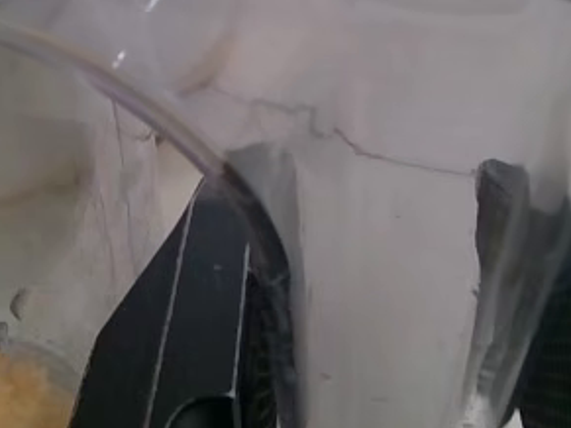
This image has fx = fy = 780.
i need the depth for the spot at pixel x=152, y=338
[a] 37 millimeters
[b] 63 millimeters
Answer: [b]
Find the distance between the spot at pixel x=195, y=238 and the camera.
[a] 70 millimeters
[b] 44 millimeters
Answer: [a]
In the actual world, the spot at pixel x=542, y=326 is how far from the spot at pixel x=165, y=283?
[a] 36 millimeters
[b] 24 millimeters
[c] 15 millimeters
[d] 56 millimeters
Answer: [a]
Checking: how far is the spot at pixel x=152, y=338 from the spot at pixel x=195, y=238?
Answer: 11 millimeters
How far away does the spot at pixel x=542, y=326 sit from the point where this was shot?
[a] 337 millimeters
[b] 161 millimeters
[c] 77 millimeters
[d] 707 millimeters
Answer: [c]
